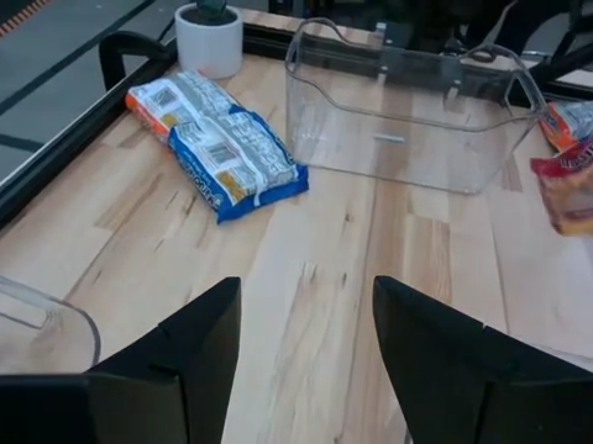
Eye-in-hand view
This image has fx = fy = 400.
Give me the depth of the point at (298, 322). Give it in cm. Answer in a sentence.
The camera is separated from the point at (298, 322) by 32 cm.
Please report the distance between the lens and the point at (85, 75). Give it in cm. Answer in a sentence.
Along the camera's viewing axis, the point at (85, 75) is 238 cm out.
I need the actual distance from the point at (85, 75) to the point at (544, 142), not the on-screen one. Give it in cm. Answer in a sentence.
As the crow flies, the point at (85, 75) to the point at (544, 142) is 257 cm.
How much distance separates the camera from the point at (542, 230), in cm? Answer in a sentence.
From the viewpoint of this photo, the point at (542, 230) is 44 cm away.
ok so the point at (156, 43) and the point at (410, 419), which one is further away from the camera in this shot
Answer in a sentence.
As for the point at (156, 43) and the point at (410, 419), the farther away is the point at (156, 43).
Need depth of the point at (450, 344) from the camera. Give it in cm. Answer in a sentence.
Relative to the camera, the point at (450, 344) sits at a depth of 7 cm.
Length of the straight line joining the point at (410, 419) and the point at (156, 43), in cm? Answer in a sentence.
From the point at (410, 419) to the point at (156, 43) it is 64 cm.
